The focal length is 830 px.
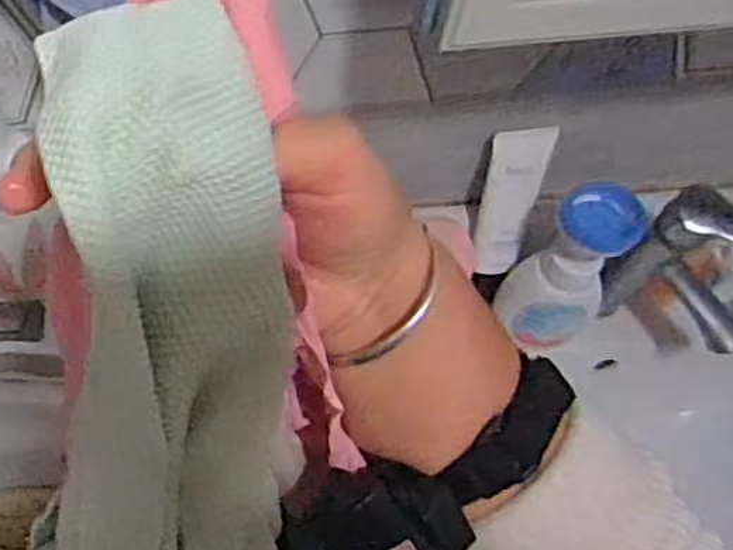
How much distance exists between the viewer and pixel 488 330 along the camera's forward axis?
1.104ft

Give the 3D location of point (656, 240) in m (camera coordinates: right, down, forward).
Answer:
(0.230, -0.024, 0.780)

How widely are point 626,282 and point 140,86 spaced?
2.346 ft

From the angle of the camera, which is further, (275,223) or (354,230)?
(354,230)

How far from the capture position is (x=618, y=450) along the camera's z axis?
358 mm

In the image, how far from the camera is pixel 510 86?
73.6cm

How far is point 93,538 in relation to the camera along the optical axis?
241 mm

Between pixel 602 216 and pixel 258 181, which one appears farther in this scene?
pixel 602 216

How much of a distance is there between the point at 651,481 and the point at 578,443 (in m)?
0.039

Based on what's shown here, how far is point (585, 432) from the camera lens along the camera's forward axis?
34.7 cm

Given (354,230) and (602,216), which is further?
(602,216)

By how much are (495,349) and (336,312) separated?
0.232ft

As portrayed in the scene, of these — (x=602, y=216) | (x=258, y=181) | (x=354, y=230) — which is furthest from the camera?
(x=602, y=216)

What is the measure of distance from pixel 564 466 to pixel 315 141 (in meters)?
0.168

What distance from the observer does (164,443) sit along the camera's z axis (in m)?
0.226

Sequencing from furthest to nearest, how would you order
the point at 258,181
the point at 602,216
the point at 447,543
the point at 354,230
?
the point at 602,216 > the point at 447,543 > the point at 354,230 > the point at 258,181

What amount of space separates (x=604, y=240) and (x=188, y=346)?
0.572 metres

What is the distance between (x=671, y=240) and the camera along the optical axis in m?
0.765

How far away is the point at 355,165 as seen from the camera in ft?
0.883

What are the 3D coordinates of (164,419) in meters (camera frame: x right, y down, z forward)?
(-0.057, 0.041, 0.226)

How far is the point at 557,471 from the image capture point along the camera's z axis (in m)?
0.341

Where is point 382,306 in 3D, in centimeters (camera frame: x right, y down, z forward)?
(0.4, 1.2, 31.3)

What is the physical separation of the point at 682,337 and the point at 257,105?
714 mm
